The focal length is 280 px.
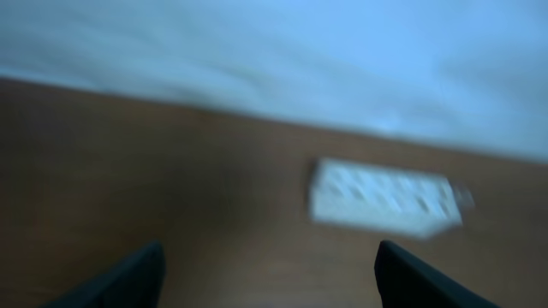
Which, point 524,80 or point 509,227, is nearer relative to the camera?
point 524,80

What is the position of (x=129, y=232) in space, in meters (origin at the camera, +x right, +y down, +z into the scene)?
(-0.205, 0.115, 0.409)

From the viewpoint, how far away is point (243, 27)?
38.0cm

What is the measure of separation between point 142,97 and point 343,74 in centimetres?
37.8

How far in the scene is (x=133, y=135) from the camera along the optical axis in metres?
0.50

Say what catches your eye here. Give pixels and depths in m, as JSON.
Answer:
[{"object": "rack", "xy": [381, 198], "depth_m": 0.370}]

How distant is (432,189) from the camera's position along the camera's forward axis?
38.0 centimetres

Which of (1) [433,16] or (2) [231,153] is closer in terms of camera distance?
(1) [433,16]

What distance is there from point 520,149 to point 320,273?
0.44m

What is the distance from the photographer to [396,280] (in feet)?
0.25

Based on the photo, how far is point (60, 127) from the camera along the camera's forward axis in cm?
49.8

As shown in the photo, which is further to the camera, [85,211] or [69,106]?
[69,106]

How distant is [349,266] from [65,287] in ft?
1.28

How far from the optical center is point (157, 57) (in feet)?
1.47

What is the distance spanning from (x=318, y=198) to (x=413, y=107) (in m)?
0.23

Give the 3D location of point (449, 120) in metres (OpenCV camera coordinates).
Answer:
(0.310, -0.059, 0.471)

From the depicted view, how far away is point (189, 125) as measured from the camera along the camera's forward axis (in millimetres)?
523

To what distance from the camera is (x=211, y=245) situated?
408 mm
